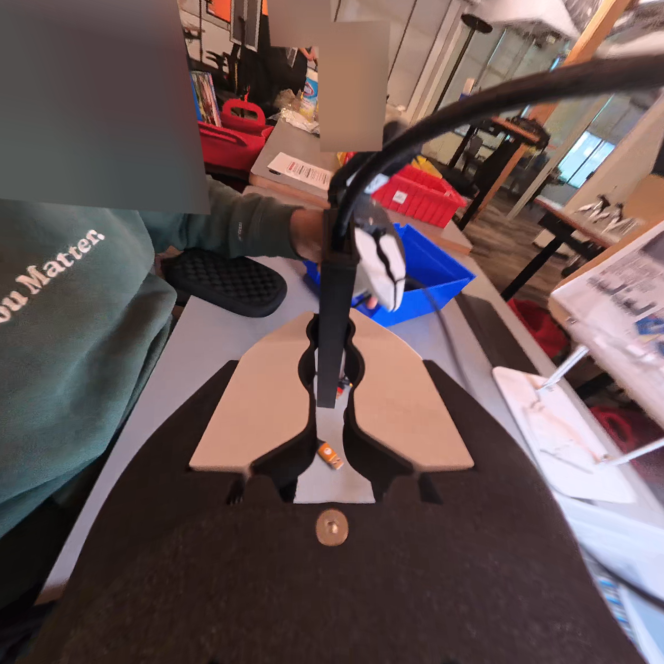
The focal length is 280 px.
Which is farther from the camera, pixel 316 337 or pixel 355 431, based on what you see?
pixel 316 337

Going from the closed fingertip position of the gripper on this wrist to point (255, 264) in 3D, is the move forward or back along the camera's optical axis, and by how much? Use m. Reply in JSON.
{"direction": "forward", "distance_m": 0.348}

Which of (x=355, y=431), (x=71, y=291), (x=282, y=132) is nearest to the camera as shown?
(x=355, y=431)

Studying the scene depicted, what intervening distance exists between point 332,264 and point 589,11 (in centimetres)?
647.1

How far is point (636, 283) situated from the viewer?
38.4 centimetres

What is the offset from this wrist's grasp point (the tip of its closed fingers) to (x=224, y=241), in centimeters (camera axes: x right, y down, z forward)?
(-16.5, -13.1, 28.6)

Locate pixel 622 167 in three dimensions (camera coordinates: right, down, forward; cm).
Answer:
(399.1, -226.6, 383.0)

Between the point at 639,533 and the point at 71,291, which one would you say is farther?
the point at 639,533

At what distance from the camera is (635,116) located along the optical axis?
4277 mm

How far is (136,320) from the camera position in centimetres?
31.5

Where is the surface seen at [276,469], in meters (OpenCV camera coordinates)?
(-0.013, 0.033, 0.068)

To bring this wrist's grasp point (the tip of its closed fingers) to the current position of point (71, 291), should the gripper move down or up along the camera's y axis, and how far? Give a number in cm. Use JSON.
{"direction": "up", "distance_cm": 2.7}

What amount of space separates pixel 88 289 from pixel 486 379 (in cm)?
58.9

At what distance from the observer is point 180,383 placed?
0.323 m

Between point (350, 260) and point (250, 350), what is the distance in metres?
0.047

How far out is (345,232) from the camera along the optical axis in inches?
3.58

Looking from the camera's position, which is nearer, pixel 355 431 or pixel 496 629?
pixel 496 629

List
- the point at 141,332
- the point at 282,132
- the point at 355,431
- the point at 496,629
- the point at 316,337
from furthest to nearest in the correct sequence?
the point at 282,132, the point at 141,332, the point at 316,337, the point at 355,431, the point at 496,629

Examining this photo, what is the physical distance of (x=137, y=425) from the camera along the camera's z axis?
0.913ft

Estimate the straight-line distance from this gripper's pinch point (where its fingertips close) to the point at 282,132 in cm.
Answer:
138.8

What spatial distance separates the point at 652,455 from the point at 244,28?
3.778 m

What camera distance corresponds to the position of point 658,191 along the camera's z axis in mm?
1520

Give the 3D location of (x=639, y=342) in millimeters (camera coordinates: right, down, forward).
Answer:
(401, 14, 364)

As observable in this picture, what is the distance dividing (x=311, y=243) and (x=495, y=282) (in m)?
3.242

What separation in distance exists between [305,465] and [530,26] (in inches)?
293.15

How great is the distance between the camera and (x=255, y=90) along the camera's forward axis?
276.7 cm

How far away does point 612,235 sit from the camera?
171.5 cm
